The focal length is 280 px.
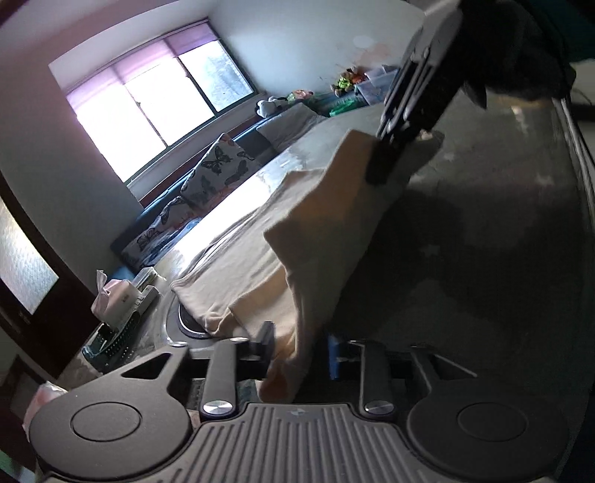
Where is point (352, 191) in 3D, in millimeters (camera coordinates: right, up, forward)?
(38, 49, 189)

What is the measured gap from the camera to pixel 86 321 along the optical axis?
1.751 metres

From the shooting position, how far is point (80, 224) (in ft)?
5.212

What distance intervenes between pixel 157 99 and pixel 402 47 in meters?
2.521

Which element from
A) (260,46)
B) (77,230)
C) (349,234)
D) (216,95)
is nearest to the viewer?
(349,234)

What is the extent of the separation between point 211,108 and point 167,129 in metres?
0.589

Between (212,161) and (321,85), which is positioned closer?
(212,161)

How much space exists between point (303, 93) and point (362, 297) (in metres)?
2.990

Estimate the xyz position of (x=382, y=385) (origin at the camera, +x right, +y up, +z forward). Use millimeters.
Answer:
(24, -35, 69)

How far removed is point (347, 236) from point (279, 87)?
132.72 inches

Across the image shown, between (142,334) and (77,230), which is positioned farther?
(77,230)

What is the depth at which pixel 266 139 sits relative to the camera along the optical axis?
7.531 feet

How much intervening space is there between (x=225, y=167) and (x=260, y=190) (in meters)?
1.655

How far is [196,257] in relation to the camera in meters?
0.457

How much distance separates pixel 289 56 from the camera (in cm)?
238.3

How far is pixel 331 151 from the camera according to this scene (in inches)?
20.01

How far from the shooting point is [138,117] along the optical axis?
2.287m

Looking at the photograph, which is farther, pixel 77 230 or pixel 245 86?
pixel 245 86

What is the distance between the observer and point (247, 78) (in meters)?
2.961

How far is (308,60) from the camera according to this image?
2.306 m

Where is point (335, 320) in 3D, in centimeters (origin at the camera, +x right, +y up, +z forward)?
(2.6, -4.1, 18.9)

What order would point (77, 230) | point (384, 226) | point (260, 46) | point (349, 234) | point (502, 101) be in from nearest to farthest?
point (349, 234), point (384, 226), point (502, 101), point (77, 230), point (260, 46)

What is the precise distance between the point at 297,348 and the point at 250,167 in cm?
215.2
